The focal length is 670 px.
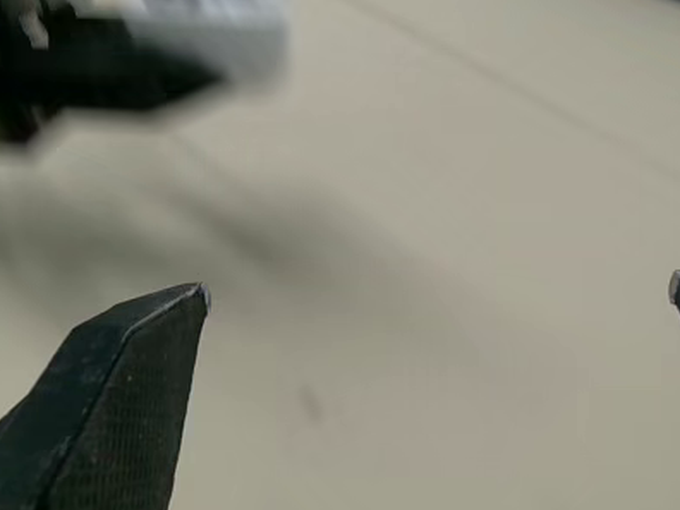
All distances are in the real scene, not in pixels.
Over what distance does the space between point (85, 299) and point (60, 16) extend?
4.38 inches

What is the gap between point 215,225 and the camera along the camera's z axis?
313 mm

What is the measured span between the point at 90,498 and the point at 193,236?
249mm

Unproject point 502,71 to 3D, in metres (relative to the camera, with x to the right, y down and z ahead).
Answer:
(0.103, -0.117, 0.416)

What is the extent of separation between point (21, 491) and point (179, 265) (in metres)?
0.241

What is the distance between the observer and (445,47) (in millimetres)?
443

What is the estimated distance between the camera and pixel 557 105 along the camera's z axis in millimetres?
383

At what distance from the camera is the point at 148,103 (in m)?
0.241

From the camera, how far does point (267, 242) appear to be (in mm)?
303

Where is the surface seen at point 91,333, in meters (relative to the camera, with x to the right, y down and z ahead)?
(-0.028, 0.009, 0.079)

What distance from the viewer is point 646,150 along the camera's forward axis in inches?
13.67

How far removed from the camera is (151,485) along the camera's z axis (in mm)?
80

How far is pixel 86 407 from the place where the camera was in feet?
0.219

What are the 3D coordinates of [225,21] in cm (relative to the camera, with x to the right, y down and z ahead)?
(-3.7, -7.6, 21.9)

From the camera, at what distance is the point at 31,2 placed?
0.798 feet

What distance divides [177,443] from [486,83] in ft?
1.165
